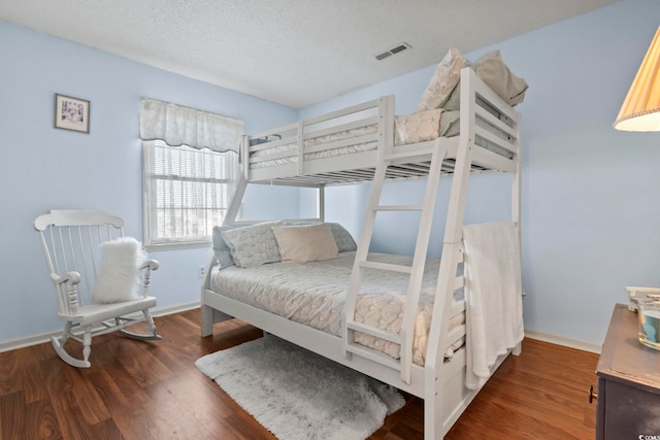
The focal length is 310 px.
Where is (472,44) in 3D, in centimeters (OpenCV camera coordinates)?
(126, -154, 270)

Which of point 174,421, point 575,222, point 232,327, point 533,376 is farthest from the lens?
point 232,327

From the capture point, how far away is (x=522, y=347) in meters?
2.42

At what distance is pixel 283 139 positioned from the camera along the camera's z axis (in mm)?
2426

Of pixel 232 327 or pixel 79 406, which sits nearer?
pixel 79 406

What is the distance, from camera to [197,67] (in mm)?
3070

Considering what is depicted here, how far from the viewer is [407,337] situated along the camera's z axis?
131 centimetres

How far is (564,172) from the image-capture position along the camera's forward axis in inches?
94.3

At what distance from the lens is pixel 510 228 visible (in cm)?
209

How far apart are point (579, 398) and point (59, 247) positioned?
152 inches

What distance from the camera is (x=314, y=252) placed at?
285 centimetres

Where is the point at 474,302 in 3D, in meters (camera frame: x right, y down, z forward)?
(0.73, 0.41, 1.54)

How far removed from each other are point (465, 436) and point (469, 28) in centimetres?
278

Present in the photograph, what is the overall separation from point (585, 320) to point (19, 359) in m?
4.23

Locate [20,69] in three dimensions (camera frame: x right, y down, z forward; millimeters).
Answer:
(-2427, -1179, 2404)

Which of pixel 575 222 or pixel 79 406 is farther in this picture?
pixel 575 222

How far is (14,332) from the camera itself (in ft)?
7.95

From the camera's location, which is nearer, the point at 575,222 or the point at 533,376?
the point at 533,376

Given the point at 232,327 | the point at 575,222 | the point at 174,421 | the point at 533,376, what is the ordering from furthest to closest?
the point at 232,327
the point at 575,222
the point at 533,376
the point at 174,421

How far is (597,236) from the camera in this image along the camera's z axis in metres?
2.28

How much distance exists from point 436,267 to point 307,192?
250 centimetres

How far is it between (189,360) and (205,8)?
2.54 metres

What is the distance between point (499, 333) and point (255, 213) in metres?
3.03
